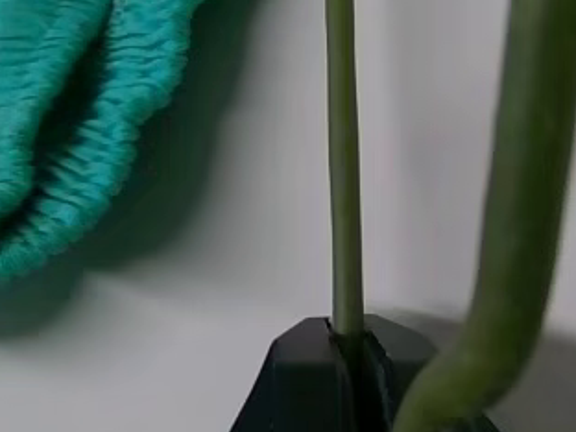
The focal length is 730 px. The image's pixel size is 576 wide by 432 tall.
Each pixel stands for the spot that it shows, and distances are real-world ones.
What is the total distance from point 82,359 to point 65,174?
4.5 cm

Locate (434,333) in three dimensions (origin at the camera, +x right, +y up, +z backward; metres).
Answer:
(0.021, -0.017, -0.105)

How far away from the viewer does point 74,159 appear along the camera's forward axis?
0.394 ft

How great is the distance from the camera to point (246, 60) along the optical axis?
0.120m

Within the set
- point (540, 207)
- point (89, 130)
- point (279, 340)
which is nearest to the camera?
point (540, 207)

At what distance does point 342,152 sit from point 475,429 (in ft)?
0.140

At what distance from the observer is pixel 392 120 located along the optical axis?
10.8 cm

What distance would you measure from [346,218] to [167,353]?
53 mm

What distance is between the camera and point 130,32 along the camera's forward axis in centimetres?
12.0

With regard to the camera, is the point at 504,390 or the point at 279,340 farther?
the point at 279,340

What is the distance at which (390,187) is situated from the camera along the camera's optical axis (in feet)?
0.356

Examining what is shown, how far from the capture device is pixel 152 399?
0.136m

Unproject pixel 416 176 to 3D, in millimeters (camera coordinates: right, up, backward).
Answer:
(19, 5, -107)

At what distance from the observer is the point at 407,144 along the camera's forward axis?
0.107m

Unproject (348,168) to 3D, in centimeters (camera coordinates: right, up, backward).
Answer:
(0.8, 0.6, -10.0)

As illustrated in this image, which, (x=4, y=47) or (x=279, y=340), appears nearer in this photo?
(x=279, y=340)

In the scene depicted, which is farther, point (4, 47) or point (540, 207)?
point (4, 47)

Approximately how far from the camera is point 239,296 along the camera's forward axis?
0.123m

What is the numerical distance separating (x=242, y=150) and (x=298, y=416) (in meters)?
0.060

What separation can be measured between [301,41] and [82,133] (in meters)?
0.039

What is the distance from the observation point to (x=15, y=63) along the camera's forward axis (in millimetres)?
124

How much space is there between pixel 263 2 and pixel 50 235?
51mm

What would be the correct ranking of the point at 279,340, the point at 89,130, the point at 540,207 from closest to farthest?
the point at 540,207
the point at 279,340
the point at 89,130
